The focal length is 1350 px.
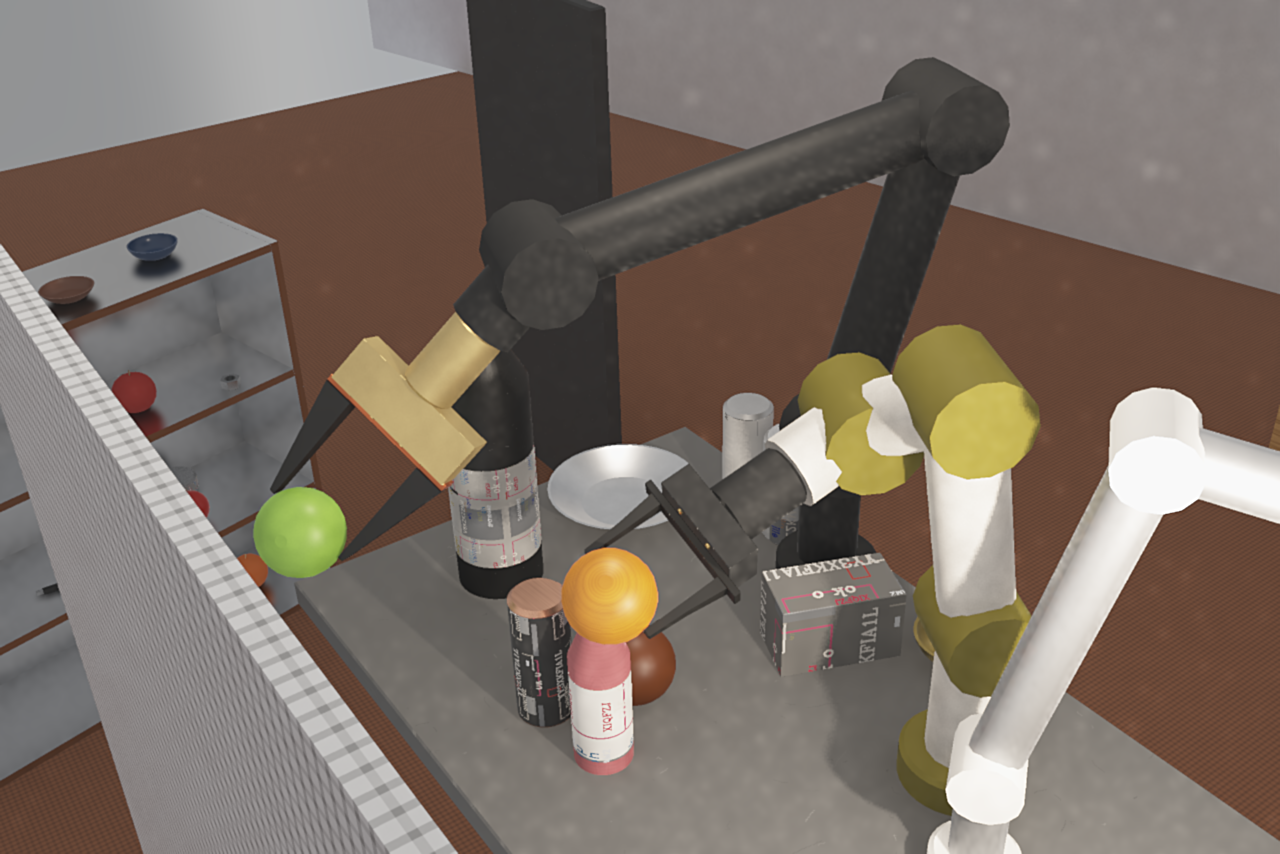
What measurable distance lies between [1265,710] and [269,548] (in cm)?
204.5

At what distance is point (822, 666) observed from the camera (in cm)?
126.3

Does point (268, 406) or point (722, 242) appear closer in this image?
point (268, 406)

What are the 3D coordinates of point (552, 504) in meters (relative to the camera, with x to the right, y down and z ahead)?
(-0.098, 0.087, 1.507)

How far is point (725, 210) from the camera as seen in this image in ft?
3.569

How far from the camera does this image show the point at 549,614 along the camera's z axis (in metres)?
1.141

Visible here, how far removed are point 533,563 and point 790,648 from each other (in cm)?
28.5

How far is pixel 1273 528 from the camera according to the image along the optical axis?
296.6 cm

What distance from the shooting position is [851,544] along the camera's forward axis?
4.367ft

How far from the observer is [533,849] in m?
1.093

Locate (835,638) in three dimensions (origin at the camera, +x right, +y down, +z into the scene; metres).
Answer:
(0.181, 0.196, 1.248)

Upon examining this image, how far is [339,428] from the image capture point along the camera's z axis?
11.232 feet

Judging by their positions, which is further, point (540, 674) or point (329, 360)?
point (329, 360)

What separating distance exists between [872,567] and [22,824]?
175.5 cm

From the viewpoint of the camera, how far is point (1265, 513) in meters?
0.802

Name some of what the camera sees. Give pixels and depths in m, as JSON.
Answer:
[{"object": "box", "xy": [832, 614], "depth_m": 1.232}]

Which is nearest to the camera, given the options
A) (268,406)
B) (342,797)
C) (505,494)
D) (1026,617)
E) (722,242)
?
(342,797)

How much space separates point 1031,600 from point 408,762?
129.4cm
